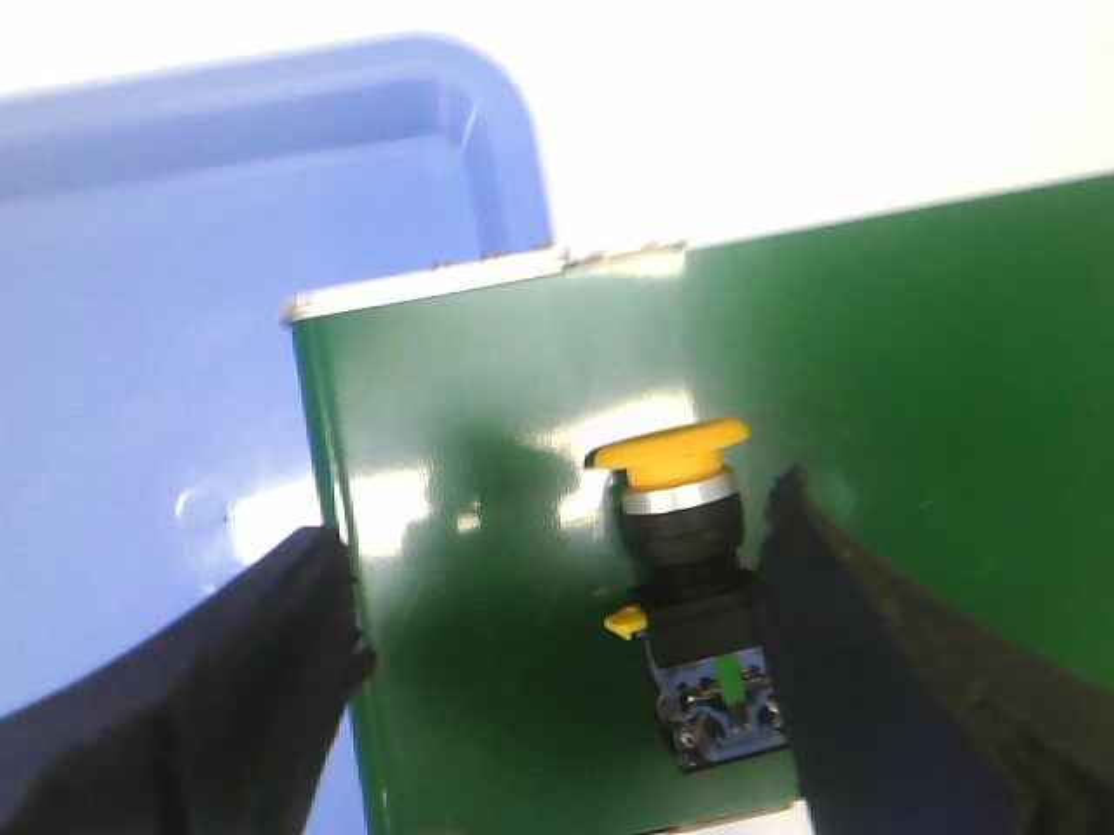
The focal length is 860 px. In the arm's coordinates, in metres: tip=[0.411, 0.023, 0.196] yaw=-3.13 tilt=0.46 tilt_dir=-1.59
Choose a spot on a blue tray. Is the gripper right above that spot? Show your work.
Blue tray: at (176, 204)
Where the gripper would land: (538, 552)
Offset right in the image ~ -0.124 m
Offset up in the image ~ 0.105 m
Image right, in the arm's axes = (cos(yaw), sin(yaw)) = (cos(-3.13), sin(-3.13)) = (-1.000, -0.012)
Image up, in the arm's axes = (-sin(yaw), cos(yaw)) = (0.012, -1.000)
Move = offset right * image right + offset up * image up = -0.124 * (-1.000, -0.012) + 0.105 * (0.012, -1.000) = (0.125, -0.104) m
New position = tip + move = (0.411, 0.023) + (0.125, -0.104) = (0.536, -0.081) m
Distance to move = sqrt(0.125**2 + (-0.104)**2) = 0.163 m
Lined up (within 0.02 m)? 0.163 >= 0.02, so no
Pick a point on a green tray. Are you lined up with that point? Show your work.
Green tray: at (918, 357)
Where the gripper would land: (538, 552)
Offset right in the image ~ 0.099 m
Offset up in the image ~ 0.054 m
Image right, in the arm's axes = (cos(yaw), sin(yaw)) = (cos(-3.13), sin(-3.13)) = (-1.000, -0.012)
Image up, in the arm's axes = (-sin(yaw), cos(yaw)) = (0.012, -1.000)
Move = offset right * image right + offset up * image up = 0.099 * (-1.000, -0.012) + 0.054 * (0.012, -1.000) = (-0.098, -0.055) m
New position = tip + move = (0.411, 0.023) + (-0.098, -0.055) = (0.313, -0.032) m
Distance to move = sqrt((-0.098)**2 + (-0.055)**2) = 0.112 m
Lined up (within 0.02 m)? 0.112 >= 0.02, so no
